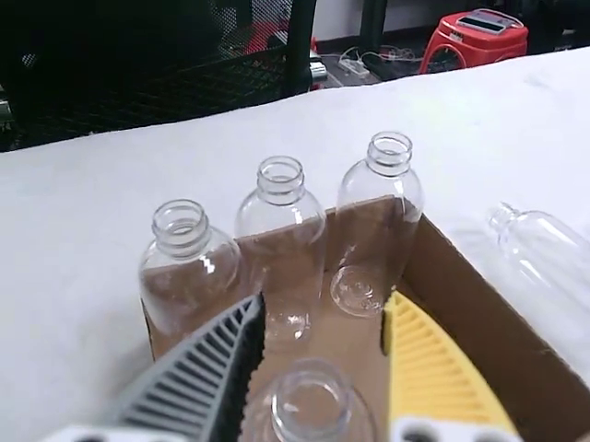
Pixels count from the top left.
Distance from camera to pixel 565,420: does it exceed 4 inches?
Yes
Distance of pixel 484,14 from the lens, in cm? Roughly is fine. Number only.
139
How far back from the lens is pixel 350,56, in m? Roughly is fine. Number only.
1.88
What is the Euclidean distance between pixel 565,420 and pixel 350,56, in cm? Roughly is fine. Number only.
190
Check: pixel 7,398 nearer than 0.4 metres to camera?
Yes
